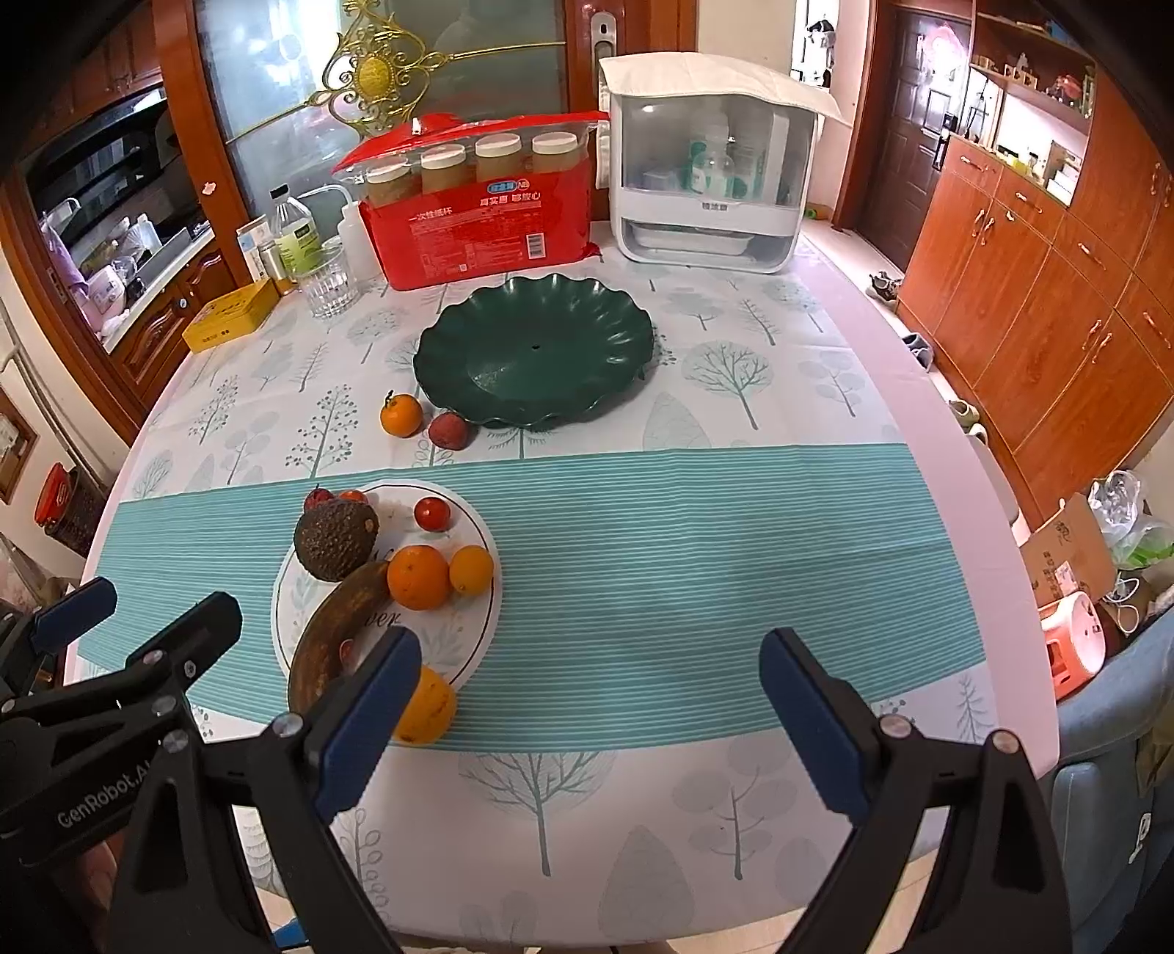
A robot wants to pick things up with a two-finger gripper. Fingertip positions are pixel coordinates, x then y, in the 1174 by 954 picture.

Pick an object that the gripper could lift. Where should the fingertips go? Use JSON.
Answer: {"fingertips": [[376, 420], [424, 440]]}

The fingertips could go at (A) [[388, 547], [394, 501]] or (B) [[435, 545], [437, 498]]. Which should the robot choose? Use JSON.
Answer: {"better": "B", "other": "misses"}

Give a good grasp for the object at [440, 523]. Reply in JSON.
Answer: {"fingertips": [[413, 535], [456, 503]]}

